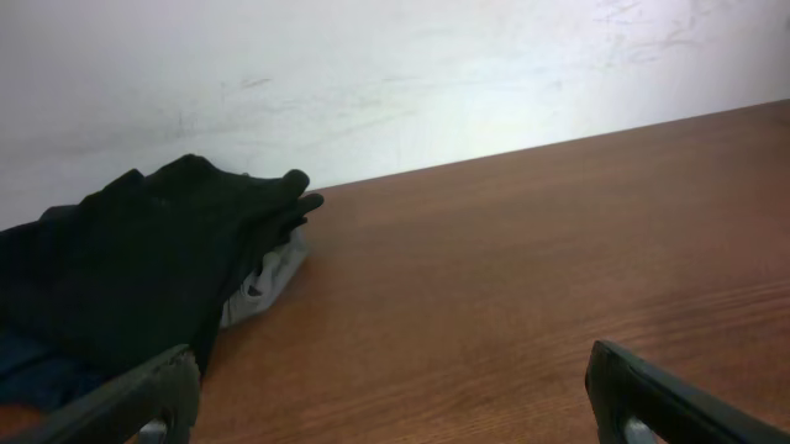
- the grey garment near x=259, y=291 separation from fingertips: 0.30 meters
- L/R offset to the black cloth near x=125, y=269: Left by 0.23 meters
- the black cloth near x=125, y=269 observed depth: 0.33 meters
